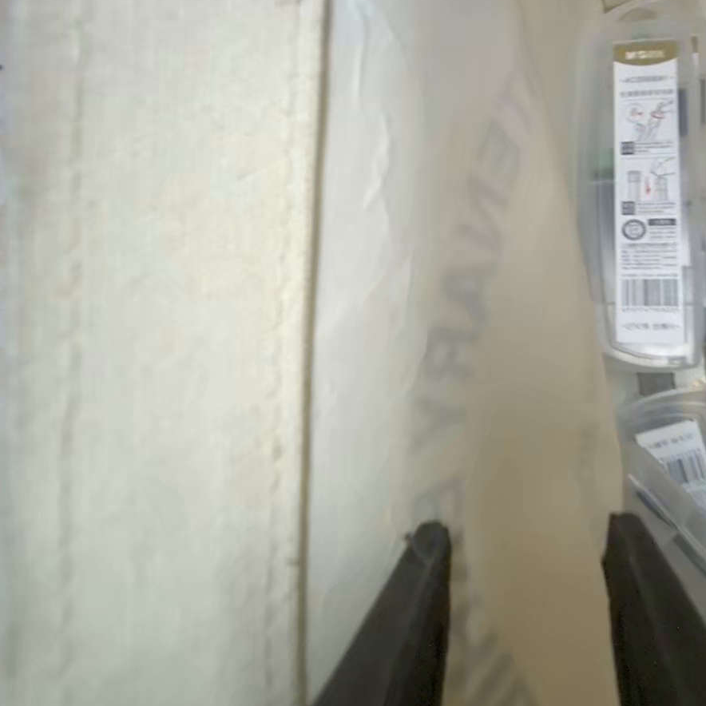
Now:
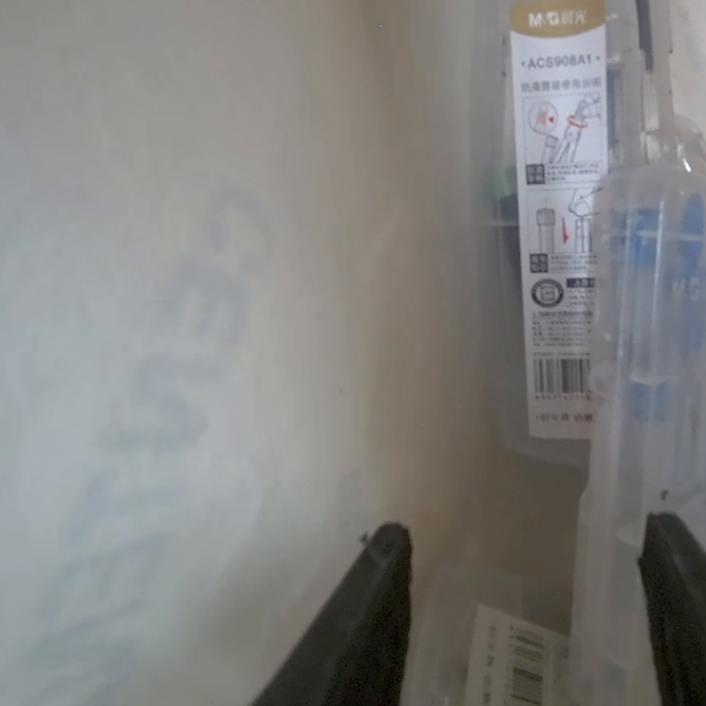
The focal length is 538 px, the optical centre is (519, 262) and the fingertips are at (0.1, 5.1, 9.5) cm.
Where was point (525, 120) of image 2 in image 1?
[621, 114]
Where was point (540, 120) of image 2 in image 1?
[632, 114]
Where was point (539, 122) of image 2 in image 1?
[631, 115]
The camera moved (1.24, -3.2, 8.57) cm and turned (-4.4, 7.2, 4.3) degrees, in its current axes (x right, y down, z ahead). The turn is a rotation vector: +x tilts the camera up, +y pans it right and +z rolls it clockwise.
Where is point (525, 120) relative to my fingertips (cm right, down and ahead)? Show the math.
Match in image 1: (621, 114)
Lens distortion: small, but non-square pixels can throw off triangulation
Estimated depth ≈ 16.8 cm
Right of the camera ≈ 0.2 cm
Down from the camera ≈ -4.1 cm
From the fingertips = (right, down, depth) − fingertips = (0.2, -4.1, 16.8) − (0.1, 5.1, 9.5) = (0.1, -9.2, 7.3) cm
Between the fingers? no
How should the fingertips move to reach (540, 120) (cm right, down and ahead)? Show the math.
Match in image 1: (632, 114)
Lens distortion: small, but non-square pixels can throw off triangulation
Estimated depth ≈ 16.7 cm
Right of the camera ≈ 0.6 cm
Down from the camera ≈ -4.1 cm
From the fingertips = (right, down, depth) − fingertips = (0.6, -4.1, 16.7) − (0.1, 5.1, 9.5) = (0.5, -9.2, 7.2) cm
Between the fingers? no
